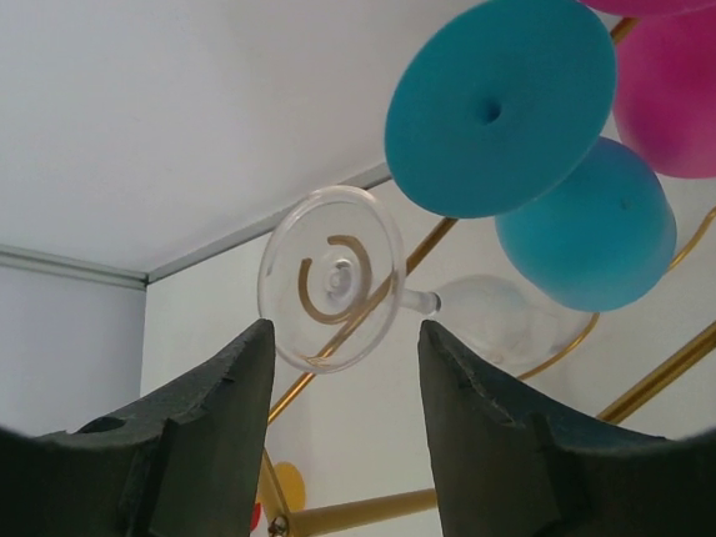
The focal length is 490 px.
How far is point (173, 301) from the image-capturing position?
88.1 centimetres

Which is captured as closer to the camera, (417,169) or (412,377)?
(417,169)

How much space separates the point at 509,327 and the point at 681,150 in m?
0.288

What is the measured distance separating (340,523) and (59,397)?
83.7cm

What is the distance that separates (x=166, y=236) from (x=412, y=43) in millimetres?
543

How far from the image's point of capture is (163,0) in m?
0.377

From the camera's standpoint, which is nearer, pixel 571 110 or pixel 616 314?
pixel 571 110

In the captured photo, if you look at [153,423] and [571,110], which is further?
[571,110]

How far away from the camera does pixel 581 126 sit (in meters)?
0.133

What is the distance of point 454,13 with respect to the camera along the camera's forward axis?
415 millimetres

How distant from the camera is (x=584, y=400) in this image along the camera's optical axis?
0.427 metres

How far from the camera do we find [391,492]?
526mm

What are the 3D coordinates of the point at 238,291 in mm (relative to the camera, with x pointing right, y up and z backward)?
(-189, -36, -766)

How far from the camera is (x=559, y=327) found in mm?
453

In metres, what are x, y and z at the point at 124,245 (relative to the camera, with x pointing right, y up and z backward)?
(-0.403, 0.040, -0.833)

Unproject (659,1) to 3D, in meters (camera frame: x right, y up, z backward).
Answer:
(0.077, 0.069, -0.126)

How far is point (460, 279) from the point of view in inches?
20.77

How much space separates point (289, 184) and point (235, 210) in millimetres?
115

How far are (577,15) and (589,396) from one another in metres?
0.366

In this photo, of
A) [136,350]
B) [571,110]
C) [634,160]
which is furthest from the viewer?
[136,350]

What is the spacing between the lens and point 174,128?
532 mm

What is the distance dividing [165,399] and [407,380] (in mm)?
476

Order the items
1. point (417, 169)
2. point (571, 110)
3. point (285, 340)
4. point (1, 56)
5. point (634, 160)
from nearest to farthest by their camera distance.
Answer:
point (571, 110) < point (417, 169) < point (285, 340) < point (634, 160) < point (1, 56)
